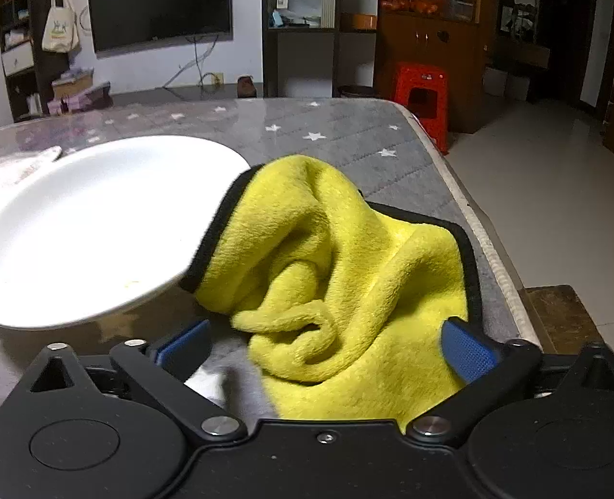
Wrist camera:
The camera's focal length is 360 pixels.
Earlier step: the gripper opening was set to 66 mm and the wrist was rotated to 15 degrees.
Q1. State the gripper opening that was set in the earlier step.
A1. The gripper opening was set to 66 mm.

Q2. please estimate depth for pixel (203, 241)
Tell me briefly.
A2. Pixel (203, 241) sits about 0.5 ft away.

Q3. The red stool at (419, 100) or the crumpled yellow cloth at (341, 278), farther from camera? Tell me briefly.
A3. The red stool is further away.

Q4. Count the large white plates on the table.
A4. One plate

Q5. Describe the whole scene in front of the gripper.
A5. A crumpled yellow cloth with black edging lies between the gripper's fingers on a grey table covering patterned with white stars, next to a white plate. Behind the table is a room with a dark screen on the wall, shelves, a wooden cabinet and a red plastic stool.

